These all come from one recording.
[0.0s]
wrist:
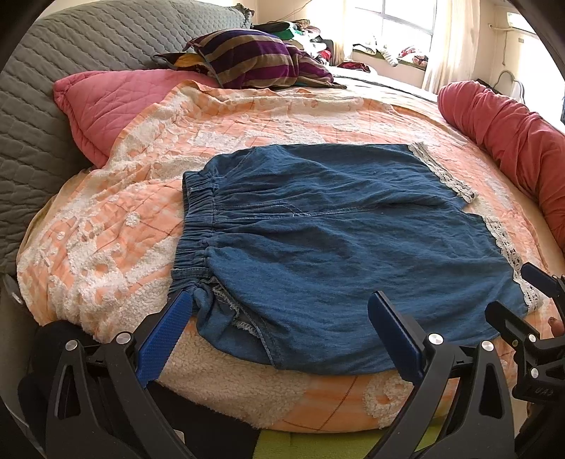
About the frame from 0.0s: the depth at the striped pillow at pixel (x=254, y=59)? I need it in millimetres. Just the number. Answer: 535
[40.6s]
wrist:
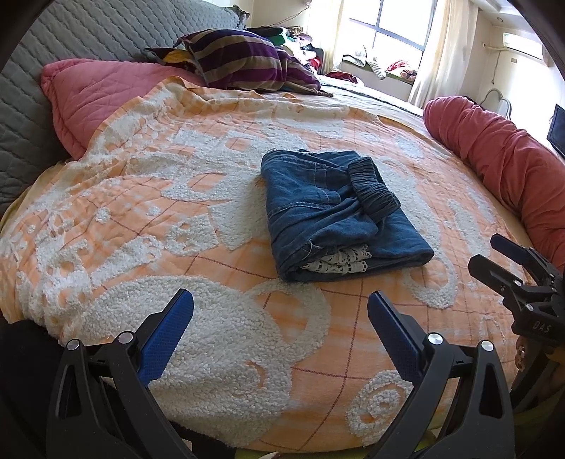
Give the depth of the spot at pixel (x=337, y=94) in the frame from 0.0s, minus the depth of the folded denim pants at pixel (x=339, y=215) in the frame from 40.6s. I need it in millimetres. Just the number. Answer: 490
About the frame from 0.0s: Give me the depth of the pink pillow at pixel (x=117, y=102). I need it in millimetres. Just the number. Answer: 335
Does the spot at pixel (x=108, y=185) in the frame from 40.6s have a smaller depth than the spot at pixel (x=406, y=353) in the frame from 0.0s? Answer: no
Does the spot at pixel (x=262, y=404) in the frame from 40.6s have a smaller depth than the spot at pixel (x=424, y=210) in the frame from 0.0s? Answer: yes
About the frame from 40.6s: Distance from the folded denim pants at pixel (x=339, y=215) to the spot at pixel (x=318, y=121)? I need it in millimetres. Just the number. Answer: 435
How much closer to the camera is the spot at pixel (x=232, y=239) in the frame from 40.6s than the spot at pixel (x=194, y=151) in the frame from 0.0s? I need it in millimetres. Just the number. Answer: 146
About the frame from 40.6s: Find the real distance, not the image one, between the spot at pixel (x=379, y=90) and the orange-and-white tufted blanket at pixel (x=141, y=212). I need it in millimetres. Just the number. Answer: 3070
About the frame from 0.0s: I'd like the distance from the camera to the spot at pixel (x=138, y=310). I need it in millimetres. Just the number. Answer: 162
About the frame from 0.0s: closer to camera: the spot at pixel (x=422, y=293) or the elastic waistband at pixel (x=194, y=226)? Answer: spot at pixel (x=422, y=293)
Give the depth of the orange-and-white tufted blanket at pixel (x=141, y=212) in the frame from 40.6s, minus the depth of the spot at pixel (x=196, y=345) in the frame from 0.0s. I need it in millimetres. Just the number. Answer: 69
